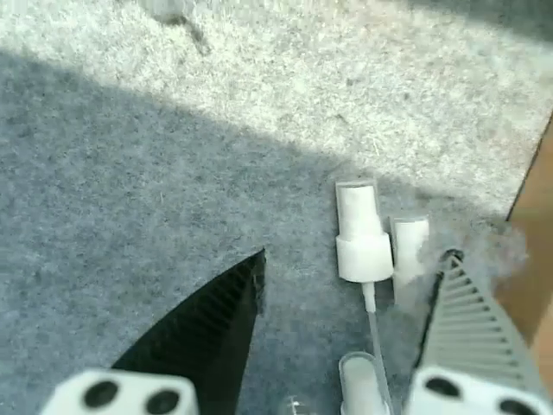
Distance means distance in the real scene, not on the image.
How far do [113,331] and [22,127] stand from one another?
9.8cm

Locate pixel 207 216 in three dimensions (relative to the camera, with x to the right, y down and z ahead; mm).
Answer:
(-30, 4, 172)

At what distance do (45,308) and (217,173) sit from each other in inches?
3.97

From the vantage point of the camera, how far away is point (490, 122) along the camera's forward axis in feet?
0.541

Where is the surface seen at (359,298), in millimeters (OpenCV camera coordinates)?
(38, 42, 177)

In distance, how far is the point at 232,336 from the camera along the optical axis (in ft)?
0.339

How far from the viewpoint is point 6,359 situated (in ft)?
0.601

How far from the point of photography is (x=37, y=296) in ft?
0.584

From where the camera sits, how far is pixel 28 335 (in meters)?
0.181

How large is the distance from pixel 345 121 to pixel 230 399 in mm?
115

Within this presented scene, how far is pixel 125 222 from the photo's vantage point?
0.172 m

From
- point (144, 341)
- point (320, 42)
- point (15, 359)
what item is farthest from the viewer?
point (15, 359)

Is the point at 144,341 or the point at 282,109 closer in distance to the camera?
the point at 144,341

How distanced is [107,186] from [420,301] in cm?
14.7

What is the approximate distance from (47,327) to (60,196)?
2.43 inches

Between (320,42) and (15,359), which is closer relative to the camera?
(320,42)

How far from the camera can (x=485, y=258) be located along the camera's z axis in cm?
17.3

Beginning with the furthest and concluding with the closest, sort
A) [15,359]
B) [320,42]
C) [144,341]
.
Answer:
[15,359] > [320,42] > [144,341]

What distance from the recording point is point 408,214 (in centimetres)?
17.0

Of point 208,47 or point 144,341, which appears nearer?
point 144,341

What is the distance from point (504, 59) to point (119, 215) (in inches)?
6.91

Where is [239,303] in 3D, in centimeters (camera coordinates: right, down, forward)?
(-1.0, 2.8, 11.1)

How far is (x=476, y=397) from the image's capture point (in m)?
0.069
